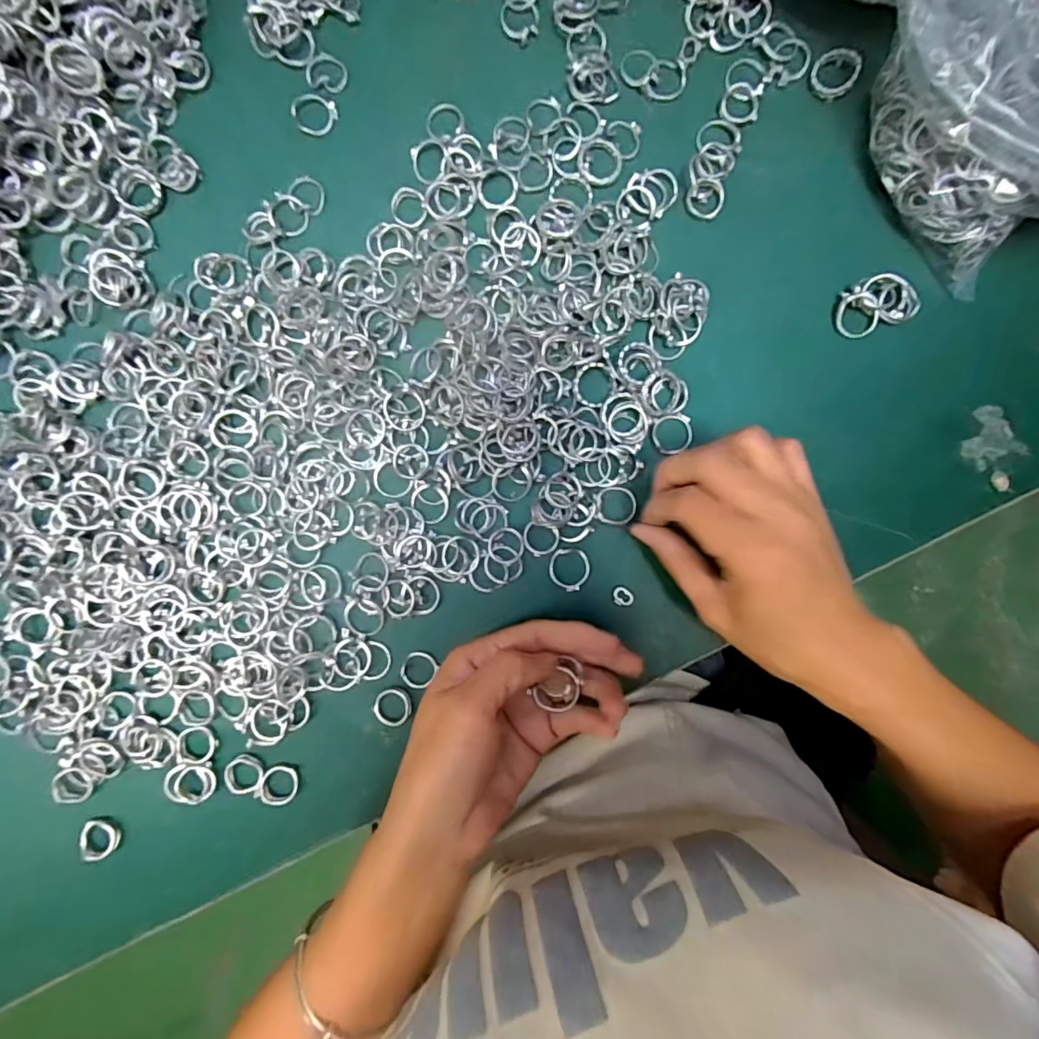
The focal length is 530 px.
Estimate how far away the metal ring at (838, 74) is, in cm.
28.5
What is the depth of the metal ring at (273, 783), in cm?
29.2
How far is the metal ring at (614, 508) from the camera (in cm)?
28.7
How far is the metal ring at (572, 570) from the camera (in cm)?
28.9
